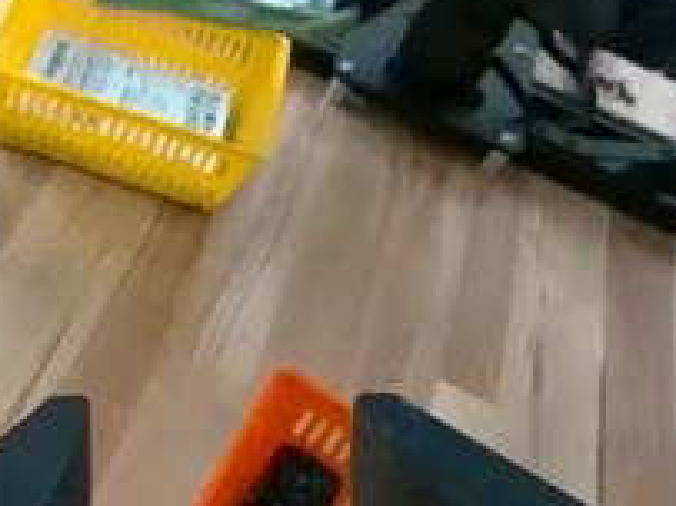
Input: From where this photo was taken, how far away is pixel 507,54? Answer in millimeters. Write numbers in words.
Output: Seven hundred twenty-six millimetres
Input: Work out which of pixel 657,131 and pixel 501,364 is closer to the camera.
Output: Pixel 501,364
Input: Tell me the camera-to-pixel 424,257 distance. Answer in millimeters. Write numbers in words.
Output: Six hundred thirty-four millimetres
